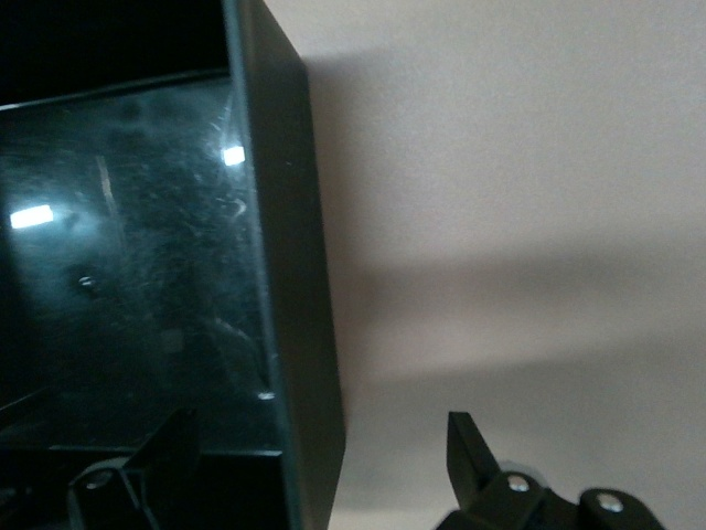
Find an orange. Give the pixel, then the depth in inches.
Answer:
I'd need a view that shows the orange, and this one doesn't.
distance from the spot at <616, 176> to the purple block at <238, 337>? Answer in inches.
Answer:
The camera can't see the purple block from here.
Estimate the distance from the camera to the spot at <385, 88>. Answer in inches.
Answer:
8.7 inches
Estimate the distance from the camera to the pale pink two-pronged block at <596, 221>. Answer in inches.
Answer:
The camera can't see the pale pink two-pronged block from here.
